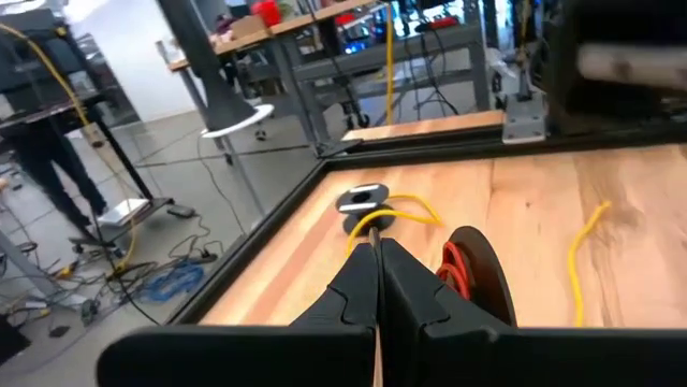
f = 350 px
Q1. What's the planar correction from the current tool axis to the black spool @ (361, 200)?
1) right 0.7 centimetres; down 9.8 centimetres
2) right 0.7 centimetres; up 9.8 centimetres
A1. 1)

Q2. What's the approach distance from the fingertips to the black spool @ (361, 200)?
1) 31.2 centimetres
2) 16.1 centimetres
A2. 1)

